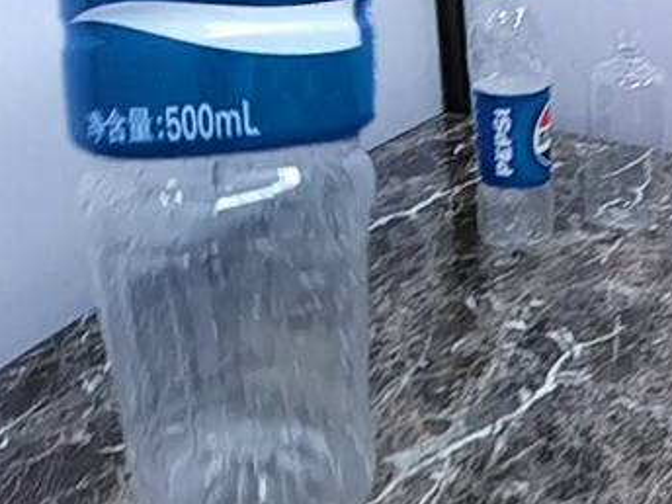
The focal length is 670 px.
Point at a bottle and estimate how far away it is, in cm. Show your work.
Position in the image: (510, 73)
Edges: (474, 109), (549, 105)
Span in pixels = sqrt((549 - 474)**2 + (109 - 105)**2) = 75 px
Physical span ~ 5.6 cm
Depth = focal length * physical span / span in pixels = 670 * 5.6 / 75 = 50.0 cm
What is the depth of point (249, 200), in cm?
11.2
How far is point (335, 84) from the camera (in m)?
0.109
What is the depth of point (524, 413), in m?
0.396
